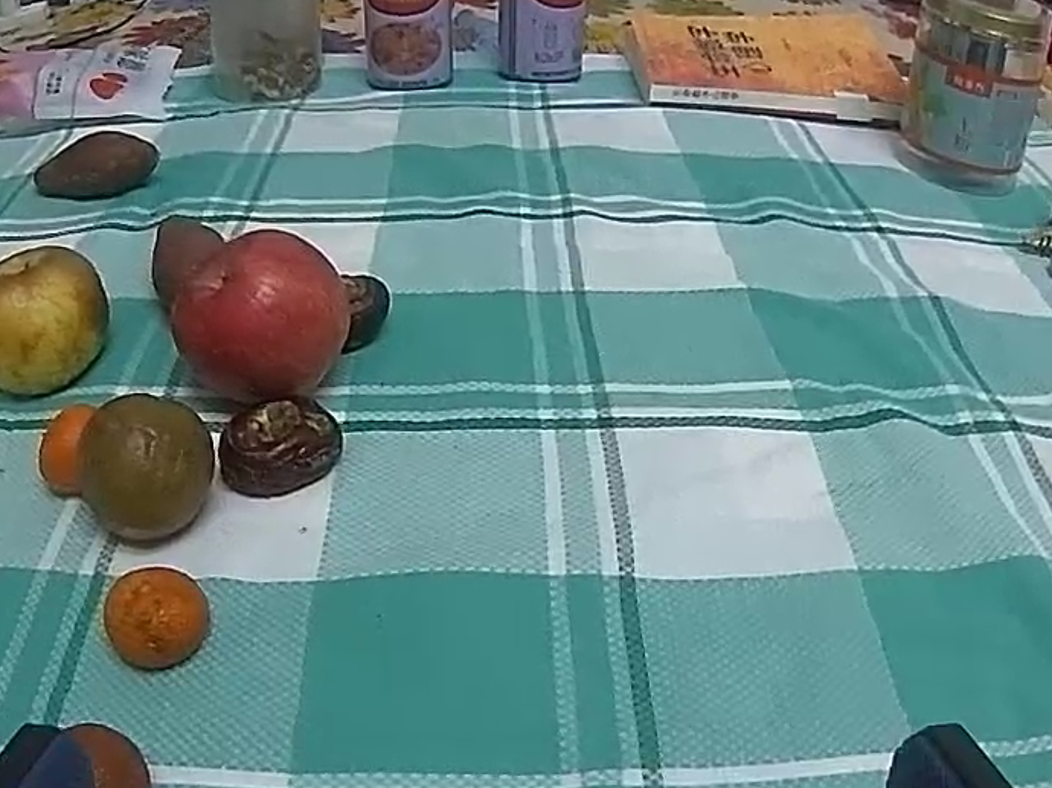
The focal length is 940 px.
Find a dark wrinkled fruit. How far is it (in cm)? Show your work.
Position in the image: (282, 448)
Opposite edges: (279, 401), (279, 496)
Span in the image = 496 - 401 = 95 px
Real span ~ 3.3 cm
Distance = focal length * real span / span in the image = 940 * 3.3 / 95 = 32.7 cm
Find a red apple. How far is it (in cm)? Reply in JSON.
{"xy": [263, 314], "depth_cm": 32.7}
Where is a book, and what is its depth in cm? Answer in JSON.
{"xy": [770, 60], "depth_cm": 64.1}
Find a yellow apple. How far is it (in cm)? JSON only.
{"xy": [38, 319], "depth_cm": 34.9}
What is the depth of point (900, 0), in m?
1.28
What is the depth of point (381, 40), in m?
0.63
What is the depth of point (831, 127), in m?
0.61
